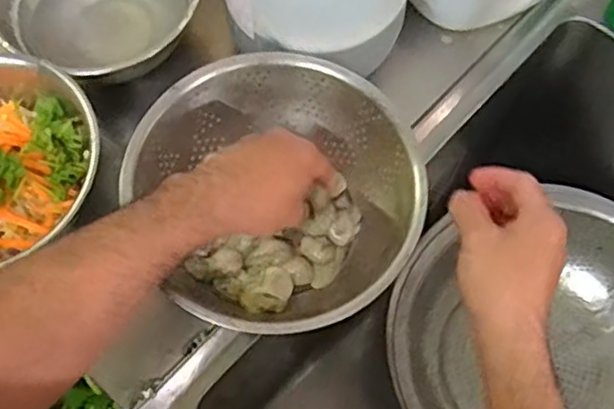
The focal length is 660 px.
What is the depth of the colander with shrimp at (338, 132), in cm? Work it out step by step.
Edges: (118, 192), (427, 192)
True size: about 23.3 cm
Size in pixels = 427 - 118 = 309 px
Depth = focal length * true size / size in pixels = 660 * 23.3 / 309 = 49.8 cm
